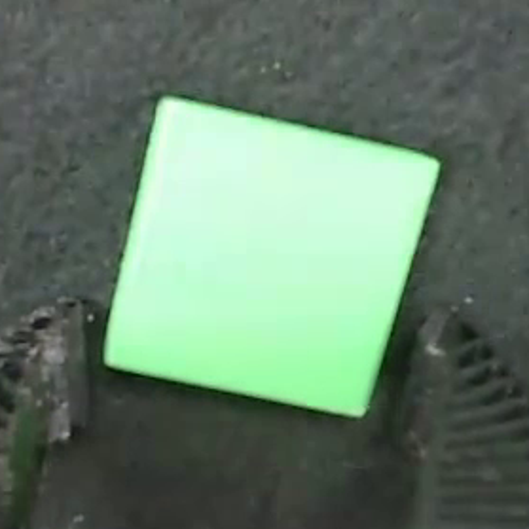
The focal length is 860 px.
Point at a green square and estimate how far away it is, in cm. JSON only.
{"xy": [272, 243], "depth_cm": 11.4}
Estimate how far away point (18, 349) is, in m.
0.11
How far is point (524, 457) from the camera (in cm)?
9.2
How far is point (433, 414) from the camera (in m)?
0.10
